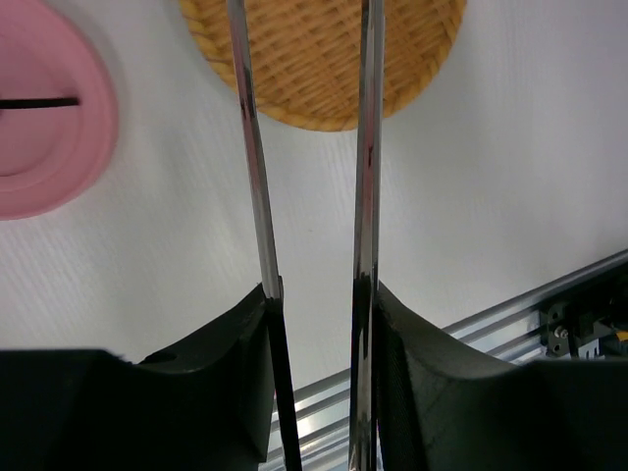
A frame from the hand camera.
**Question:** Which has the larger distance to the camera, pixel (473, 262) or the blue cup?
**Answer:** blue cup not found

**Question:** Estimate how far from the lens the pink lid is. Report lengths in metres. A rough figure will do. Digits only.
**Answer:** 0.20

